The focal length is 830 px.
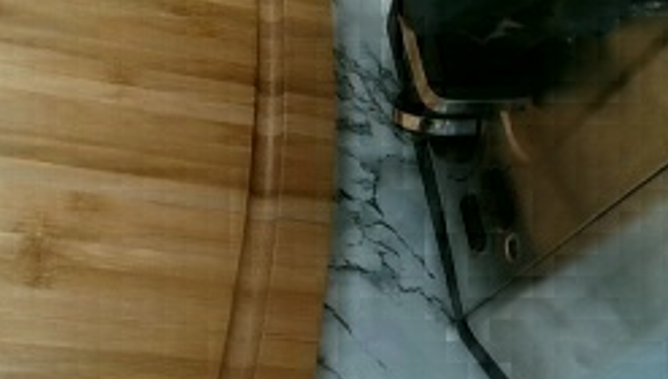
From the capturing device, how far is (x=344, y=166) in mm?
281

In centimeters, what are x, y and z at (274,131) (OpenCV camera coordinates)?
(-1.8, -1.8, 25.9)

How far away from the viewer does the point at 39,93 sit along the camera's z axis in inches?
9.56

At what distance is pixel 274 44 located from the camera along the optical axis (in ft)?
0.90

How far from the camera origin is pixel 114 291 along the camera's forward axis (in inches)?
8.80

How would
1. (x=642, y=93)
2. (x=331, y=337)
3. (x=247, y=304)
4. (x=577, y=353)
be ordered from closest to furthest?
1. (x=642, y=93)
2. (x=577, y=353)
3. (x=247, y=304)
4. (x=331, y=337)

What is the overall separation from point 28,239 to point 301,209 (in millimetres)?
76

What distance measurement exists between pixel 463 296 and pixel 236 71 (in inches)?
3.91

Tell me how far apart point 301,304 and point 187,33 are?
0.09m

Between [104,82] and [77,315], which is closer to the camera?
[77,315]

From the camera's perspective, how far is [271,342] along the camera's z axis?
0.747 feet

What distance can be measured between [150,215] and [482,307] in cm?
9.6

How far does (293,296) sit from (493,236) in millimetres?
59

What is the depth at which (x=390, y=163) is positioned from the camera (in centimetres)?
28.5

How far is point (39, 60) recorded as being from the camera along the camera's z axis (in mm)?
247

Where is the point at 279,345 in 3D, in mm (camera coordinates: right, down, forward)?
(-15, 43, 228)

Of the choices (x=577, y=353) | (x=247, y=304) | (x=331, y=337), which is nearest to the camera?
(x=577, y=353)

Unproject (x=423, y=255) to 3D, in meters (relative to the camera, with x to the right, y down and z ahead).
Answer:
(0.029, 0.022, 0.273)

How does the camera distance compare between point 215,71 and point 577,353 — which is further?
point 215,71

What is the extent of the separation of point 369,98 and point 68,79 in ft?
0.34

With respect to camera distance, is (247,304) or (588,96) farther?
(247,304)

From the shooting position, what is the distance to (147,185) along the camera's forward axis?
0.24 m

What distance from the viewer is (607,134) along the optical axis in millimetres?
171
